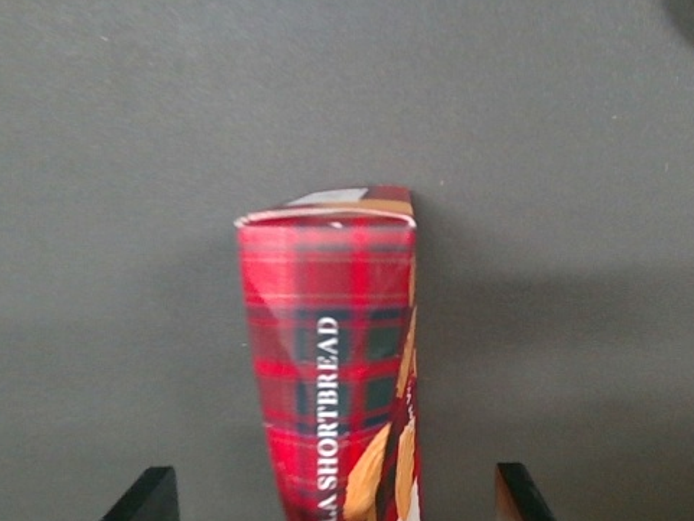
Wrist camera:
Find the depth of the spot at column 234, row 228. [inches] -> I'd estimate 9.1 in.
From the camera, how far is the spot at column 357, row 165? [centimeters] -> About 22.4 cm.
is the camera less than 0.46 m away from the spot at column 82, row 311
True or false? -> True.
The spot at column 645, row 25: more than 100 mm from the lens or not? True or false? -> True.
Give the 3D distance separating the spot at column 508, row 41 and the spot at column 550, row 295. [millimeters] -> Roughly 101 mm in a straight line.
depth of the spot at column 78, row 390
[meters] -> Approximately 0.245 m.
